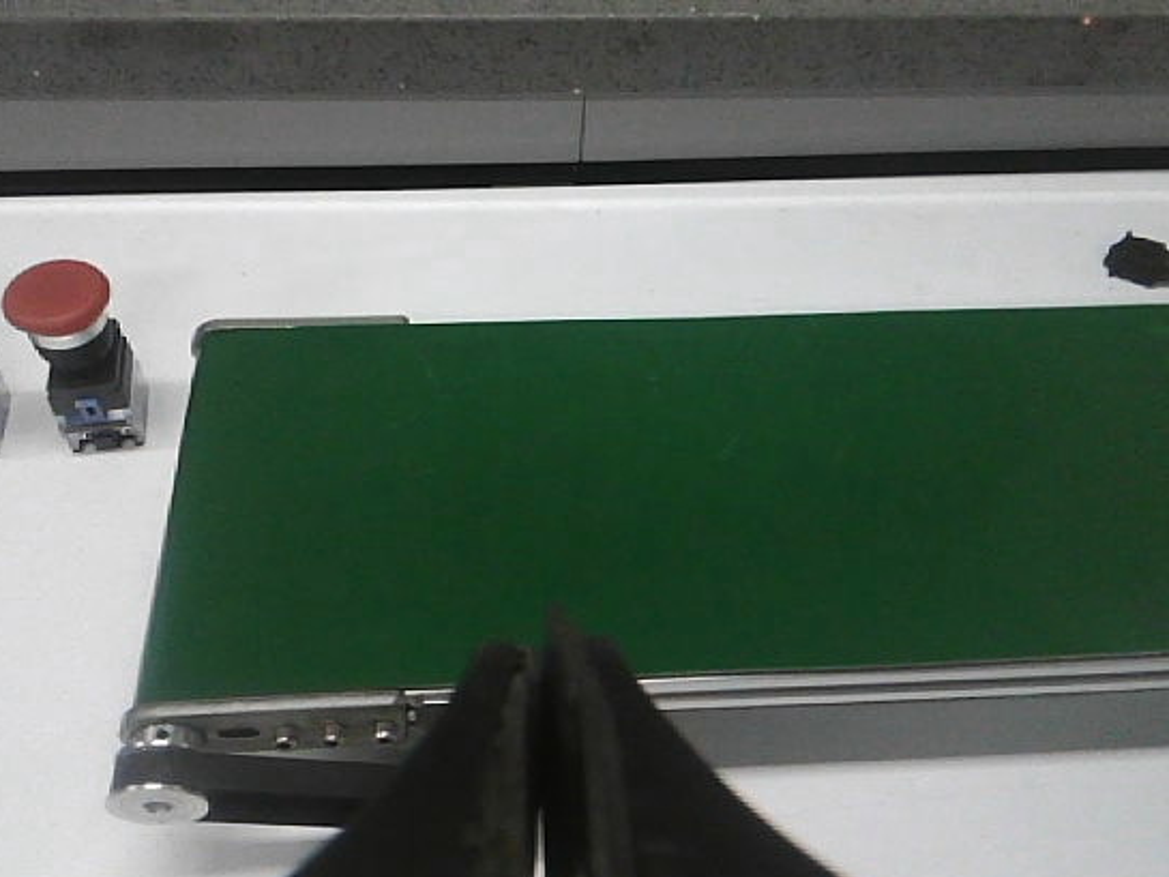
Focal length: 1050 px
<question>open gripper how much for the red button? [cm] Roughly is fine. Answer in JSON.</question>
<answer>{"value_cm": 4}</answer>
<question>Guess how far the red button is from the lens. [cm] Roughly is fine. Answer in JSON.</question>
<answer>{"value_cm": 39}</answer>
